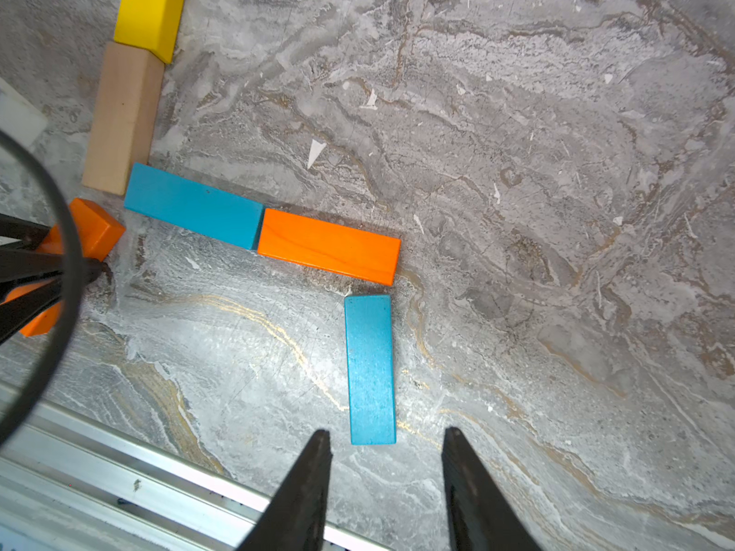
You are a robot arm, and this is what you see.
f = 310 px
### If I'm looking through this camera, how far away is the tan block at pixel <130, 85>?
205 mm

### So how long's the blue block at pixel <164, 196>?
93 mm

### width of the orange block at pixel <302, 239>?
29 mm

### Looking at this picture, how long is the orange block at pixel <302, 239>?
91 mm

